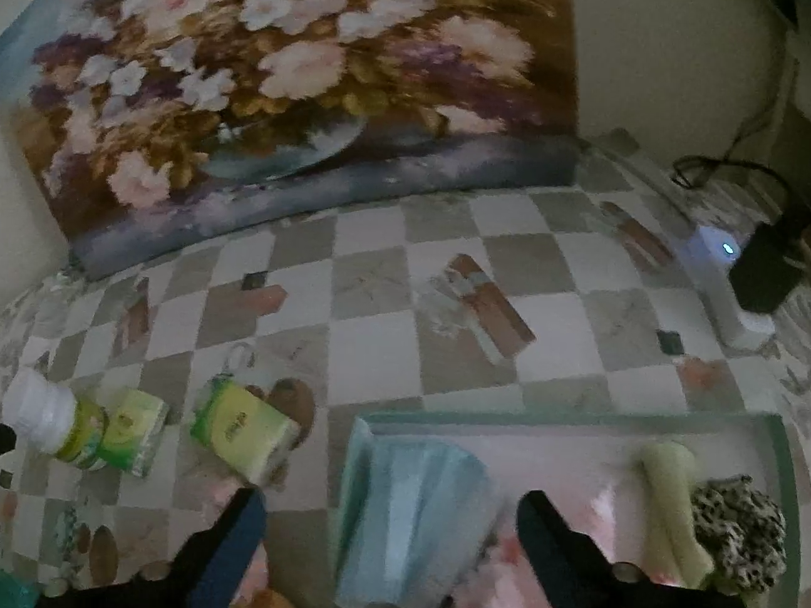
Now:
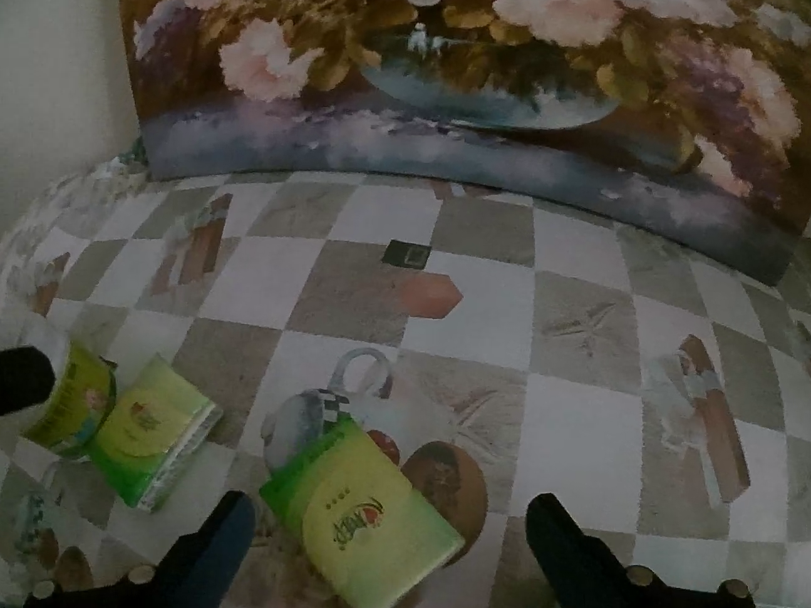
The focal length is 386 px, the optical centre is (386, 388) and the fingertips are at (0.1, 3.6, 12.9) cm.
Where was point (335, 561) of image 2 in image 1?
[229, 450]
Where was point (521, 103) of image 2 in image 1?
[303, 148]
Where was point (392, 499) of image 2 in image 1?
[250, 409]
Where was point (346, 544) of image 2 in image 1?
[232, 439]
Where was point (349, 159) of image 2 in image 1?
[214, 228]
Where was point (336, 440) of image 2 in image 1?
[221, 391]
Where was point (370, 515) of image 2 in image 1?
[240, 420]
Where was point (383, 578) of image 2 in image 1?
[253, 450]
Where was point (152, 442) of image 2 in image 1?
[132, 431]
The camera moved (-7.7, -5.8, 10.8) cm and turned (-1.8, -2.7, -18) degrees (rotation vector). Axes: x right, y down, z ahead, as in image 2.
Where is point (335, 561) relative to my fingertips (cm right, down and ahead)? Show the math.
Same point in image 1: (229, 450)
Lens distortion: small
Corrected for the turn = (229, 450) rotated by (1.8, 2.7, 18) degrees = (241, 389)
Disparity in y = 389 − 561 = -172 px
Pixels from centre = 389 − 388 = 1 px
Depth = (focal length × move down − pixels from centre × move ahead) ÷ disparity = (386 × (-5.8) − 1 × 10.8) ÷ (-172) = (-2238.8 − 10.8) ÷ (-172) = -2249.6 ÷ (-172) = 13.1 cm
Right of the camera ≈ -1.9 cm
Down from the camera ≈ 6.4 cm
Offset = (right, down, depth) − fingertips = (-1.9, 6.4, 13.1) − (0.1, 3.6, 12.9) = (-2.0, 2.8, 0.2) cm
Between the fingers? no
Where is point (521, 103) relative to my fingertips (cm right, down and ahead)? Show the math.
Same point in image 1: (303, 148)
Lens distortion: too large to triangulate
Depth ≈ 18.7 cm
Right of the camera ≈ 8.7 cm
Down from the camera ≈ -18.4 cm
Offset = (right, down, depth) − fingertips = (8.7, -18.4, 18.7) − (0.1, 3.6, 12.9) = (8.6, -22.0, 5.8) cm
Between the fingers? no
